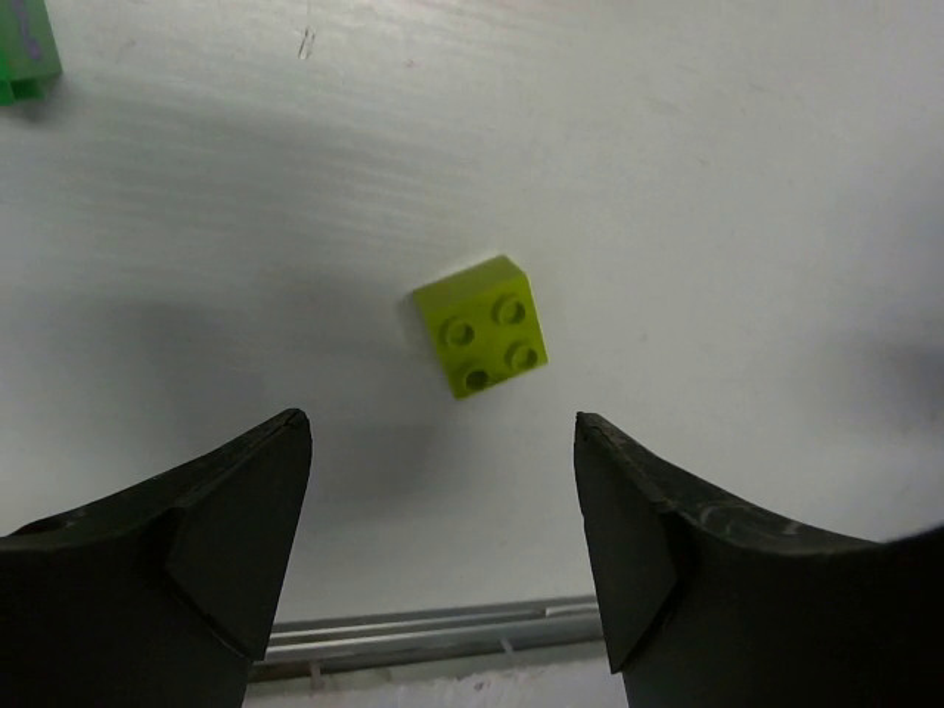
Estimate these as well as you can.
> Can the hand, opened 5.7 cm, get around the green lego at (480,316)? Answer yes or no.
Yes
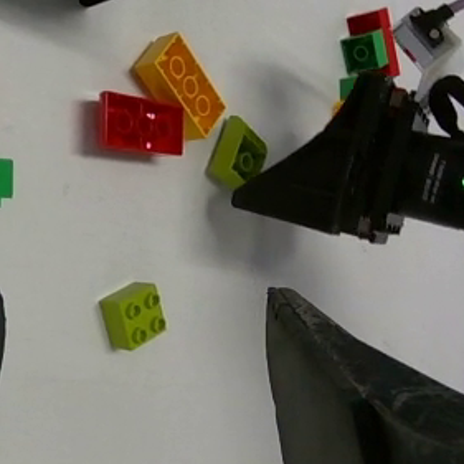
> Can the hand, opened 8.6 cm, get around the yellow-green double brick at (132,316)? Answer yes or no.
Yes
